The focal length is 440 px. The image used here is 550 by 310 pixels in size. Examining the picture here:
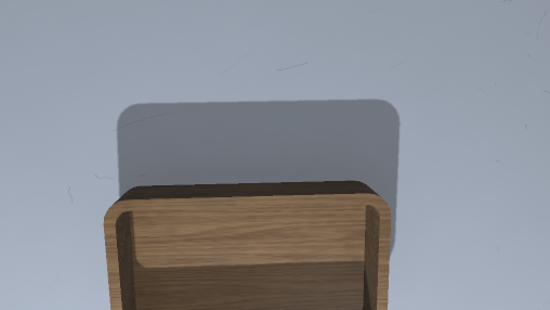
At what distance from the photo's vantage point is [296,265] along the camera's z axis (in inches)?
11.13

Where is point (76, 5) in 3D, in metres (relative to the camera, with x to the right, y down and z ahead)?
(-0.113, -0.085, 0.251)

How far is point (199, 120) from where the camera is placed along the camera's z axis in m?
0.266

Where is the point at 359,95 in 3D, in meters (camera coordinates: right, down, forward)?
(0.051, -0.036, 0.271)

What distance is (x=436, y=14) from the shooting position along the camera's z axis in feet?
0.871

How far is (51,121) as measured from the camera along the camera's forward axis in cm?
26.1

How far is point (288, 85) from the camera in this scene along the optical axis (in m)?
0.267

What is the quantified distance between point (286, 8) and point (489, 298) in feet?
0.757

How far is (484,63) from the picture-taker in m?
0.272

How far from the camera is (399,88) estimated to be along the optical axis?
271 mm

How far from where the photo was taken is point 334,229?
28.0 centimetres

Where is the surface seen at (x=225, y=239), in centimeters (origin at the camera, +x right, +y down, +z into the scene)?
(-3.1, 5.3, 27.7)

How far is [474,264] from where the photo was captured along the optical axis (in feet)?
0.964

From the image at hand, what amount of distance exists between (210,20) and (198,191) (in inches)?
3.92

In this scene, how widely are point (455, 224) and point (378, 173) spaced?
0.205 feet

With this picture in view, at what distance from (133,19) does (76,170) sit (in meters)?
0.097

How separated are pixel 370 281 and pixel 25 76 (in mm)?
239
